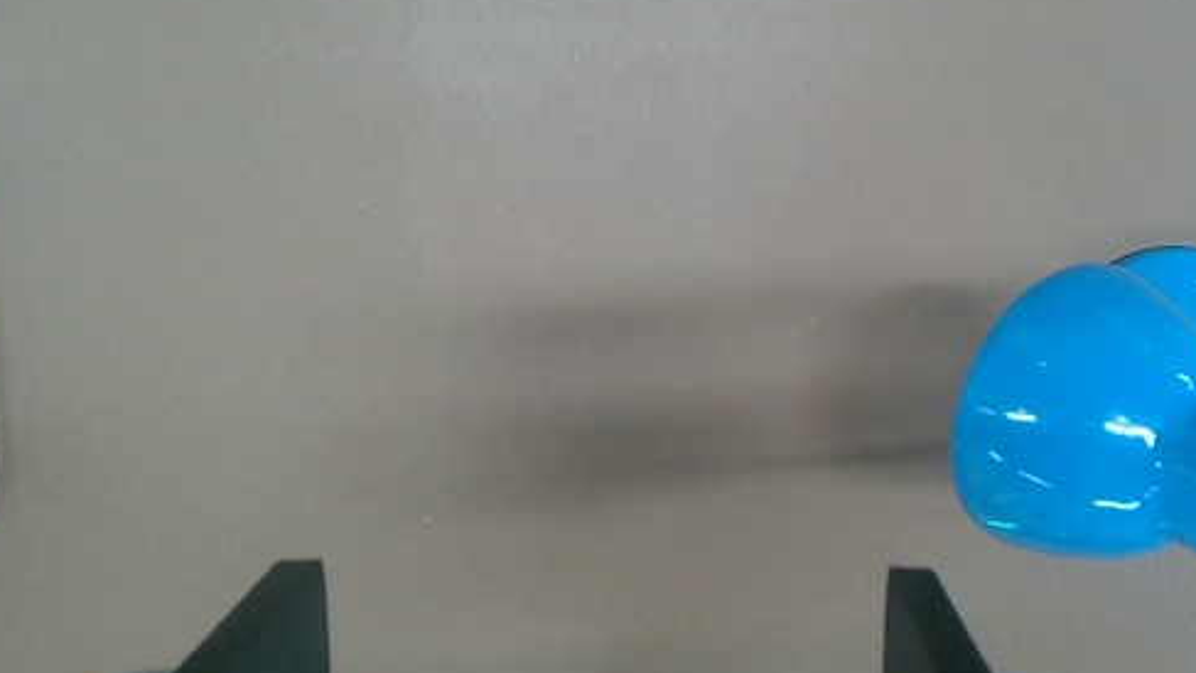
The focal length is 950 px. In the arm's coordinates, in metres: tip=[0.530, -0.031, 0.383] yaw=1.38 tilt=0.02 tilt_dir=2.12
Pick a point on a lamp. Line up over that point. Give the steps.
Lamp: at (1187, 450)
Where the gripper would land: (644, 276)
Error right in the picture ≈ 0.180 m
Error up in the picture ≈ -0.025 m
Picture right, in the arm's axes = (cos(yaw), sin(yaw)) = (cos(1.38), sin(1.38)) = (0.190, 0.982)
Picture up, in the arm's axes = (-sin(yaw), cos(yaw)) = (-0.982, 0.190)
Move = error right × picture right + error up × picture up = 0.180 × (0.190, 0.982) + (-0.025) × (-0.982, 0.190) = (0.059, 0.172) m
Target = tip + move = (0.530, -0.031) + (0.059, 0.172) = (0.589, 0.141) m
Length of the move = √(0.059² + 0.172²) = 0.182 m
Lined up before moving (within 0.02 m)? 0.182 ≥ 0.02, so no
